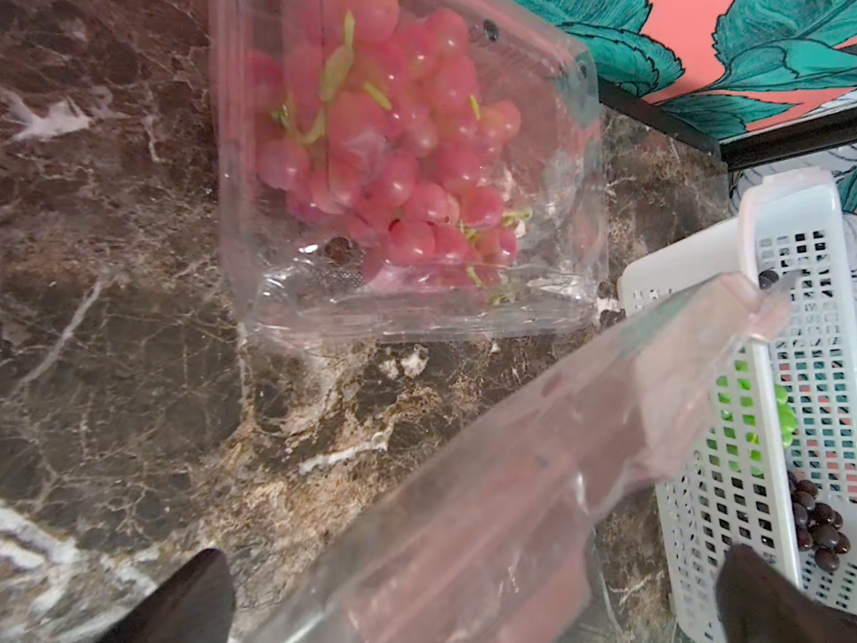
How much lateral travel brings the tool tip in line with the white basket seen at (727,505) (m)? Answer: right 0.168 metres
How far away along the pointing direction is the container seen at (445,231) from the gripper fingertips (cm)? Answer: 13.1 centimetres
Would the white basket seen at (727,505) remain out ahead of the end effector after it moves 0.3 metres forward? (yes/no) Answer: no
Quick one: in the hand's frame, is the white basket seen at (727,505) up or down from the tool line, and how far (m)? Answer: down 0.176 metres
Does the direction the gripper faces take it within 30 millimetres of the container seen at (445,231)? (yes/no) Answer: yes
